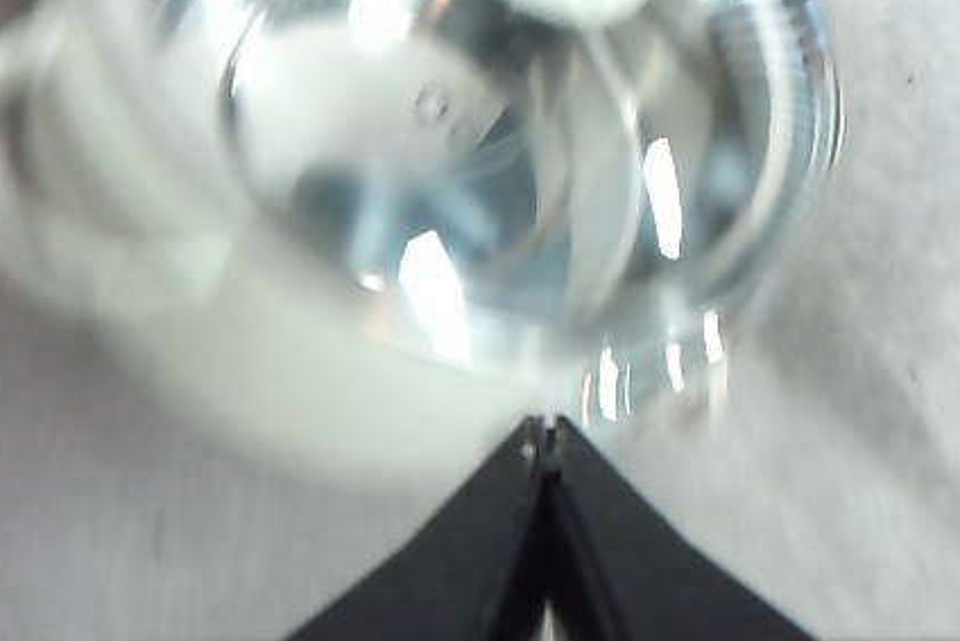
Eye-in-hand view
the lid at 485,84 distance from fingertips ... 25 cm.
